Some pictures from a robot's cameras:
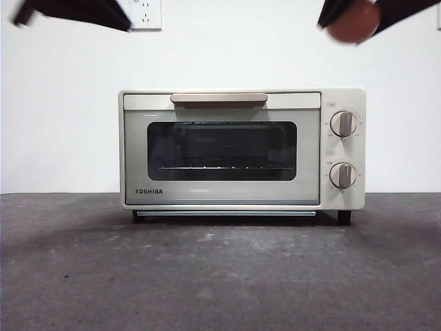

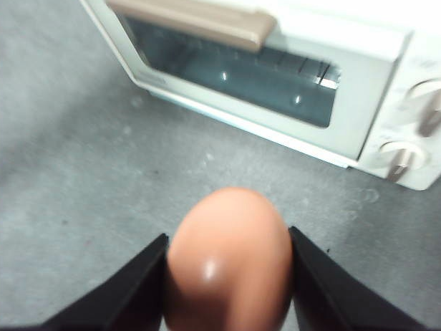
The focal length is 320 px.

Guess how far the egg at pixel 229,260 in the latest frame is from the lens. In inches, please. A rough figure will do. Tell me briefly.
4in from the camera.

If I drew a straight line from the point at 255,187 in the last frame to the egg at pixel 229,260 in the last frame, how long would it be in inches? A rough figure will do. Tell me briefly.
About 11in, straight-line.

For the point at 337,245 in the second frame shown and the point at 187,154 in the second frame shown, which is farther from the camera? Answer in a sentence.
It's the point at 187,154 in the second frame shown.

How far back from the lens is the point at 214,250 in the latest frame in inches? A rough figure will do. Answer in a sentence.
The camera is 4in from the point at 214,250 in the latest frame.

